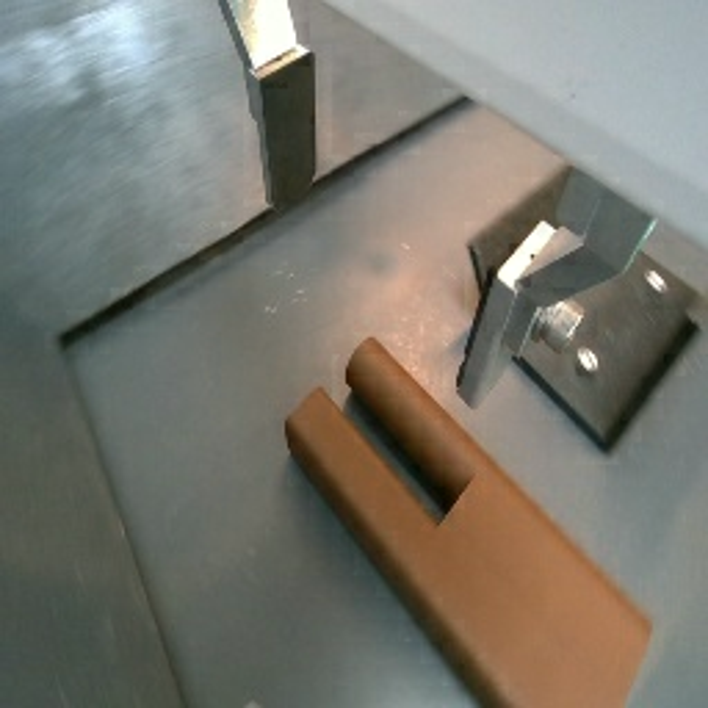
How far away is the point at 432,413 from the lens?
8.09 inches

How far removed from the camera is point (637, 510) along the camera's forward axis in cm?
20.7

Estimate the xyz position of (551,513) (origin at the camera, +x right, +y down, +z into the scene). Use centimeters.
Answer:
(9.9, 5.6, 20.6)

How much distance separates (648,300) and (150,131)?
0.316 m

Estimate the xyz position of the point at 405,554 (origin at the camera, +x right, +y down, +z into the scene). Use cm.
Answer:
(2.4, 5.9, 17.3)

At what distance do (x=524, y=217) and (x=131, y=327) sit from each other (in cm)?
24.2

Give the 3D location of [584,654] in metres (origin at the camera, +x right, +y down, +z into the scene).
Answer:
(0.087, 0.081, 0.155)

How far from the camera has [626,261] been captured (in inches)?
3.47

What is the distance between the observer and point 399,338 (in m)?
0.257

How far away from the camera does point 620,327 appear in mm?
253

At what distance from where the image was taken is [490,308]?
0.358ft

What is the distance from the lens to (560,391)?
23.2 centimetres

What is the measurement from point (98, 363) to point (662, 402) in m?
0.317

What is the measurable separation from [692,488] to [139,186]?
32.7cm

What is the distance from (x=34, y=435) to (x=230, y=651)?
0.113 metres

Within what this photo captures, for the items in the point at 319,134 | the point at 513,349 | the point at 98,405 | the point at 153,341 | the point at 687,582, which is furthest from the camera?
the point at 319,134

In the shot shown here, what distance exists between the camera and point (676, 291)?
0.872 feet

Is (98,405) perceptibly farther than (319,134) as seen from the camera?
No

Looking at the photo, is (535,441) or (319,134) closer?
(535,441)

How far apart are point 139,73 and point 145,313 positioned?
110 mm

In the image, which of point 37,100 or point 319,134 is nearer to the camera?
point 37,100

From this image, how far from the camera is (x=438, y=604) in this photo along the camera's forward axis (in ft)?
0.539

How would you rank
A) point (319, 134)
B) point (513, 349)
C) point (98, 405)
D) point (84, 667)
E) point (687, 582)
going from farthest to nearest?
point (319, 134) → point (98, 405) → point (687, 582) → point (84, 667) → point (513, 349)
